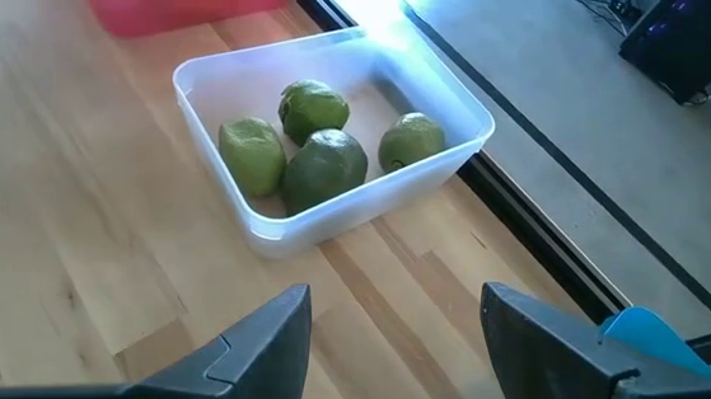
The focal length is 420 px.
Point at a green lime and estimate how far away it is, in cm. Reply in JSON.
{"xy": [251, 150], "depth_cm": 25.9}
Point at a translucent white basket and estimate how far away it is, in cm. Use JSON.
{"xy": [378, 65], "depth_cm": 34.6}
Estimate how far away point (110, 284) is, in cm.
23.8
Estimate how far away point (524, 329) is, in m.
0.083
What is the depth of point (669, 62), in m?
2.199
